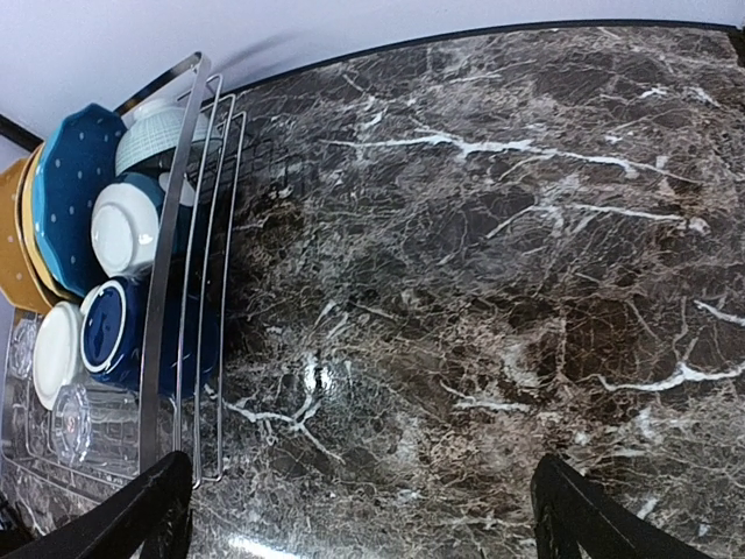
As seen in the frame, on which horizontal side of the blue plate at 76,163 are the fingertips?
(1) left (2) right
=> 2
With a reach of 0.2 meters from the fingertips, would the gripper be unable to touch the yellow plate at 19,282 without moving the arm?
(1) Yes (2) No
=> 1
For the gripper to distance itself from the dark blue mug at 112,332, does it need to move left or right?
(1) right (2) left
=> 1
